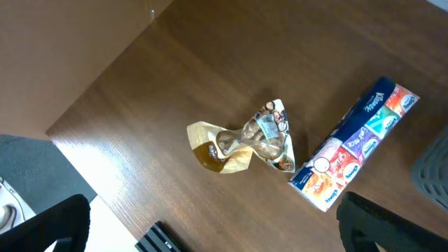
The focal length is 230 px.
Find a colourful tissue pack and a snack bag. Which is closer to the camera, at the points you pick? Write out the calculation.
Colourful tissue pack: pixel (327, 172), depth ≈ 39.3 cm
Snack bag: pixel (225, 147), depth ≈ 43.7 cm
Compare the depths: 39.3 < 43.7
Closer: colourful tissue pack
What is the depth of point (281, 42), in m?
0.52
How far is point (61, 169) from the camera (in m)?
1.50
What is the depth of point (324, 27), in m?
0.51
